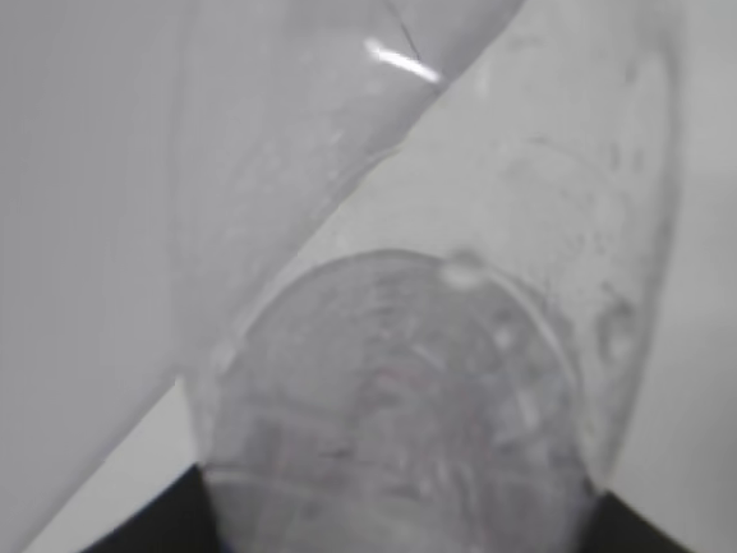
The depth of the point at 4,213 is 278 mm.
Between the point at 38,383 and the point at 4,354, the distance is 21 mm.
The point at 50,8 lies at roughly 274 mm from the camera.
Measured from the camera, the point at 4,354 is 289 mm away.
